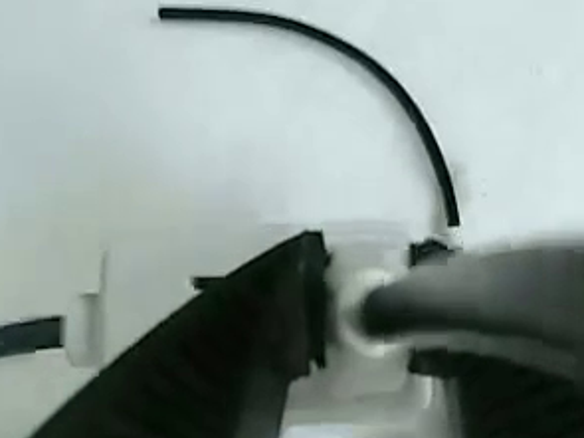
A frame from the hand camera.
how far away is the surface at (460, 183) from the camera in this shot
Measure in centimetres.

24.6

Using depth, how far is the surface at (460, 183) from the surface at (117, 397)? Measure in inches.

6.2

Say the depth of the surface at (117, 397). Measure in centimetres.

10.6

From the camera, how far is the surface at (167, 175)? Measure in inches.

10.2

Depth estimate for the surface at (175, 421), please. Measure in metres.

0.102

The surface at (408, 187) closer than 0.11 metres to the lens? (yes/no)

no

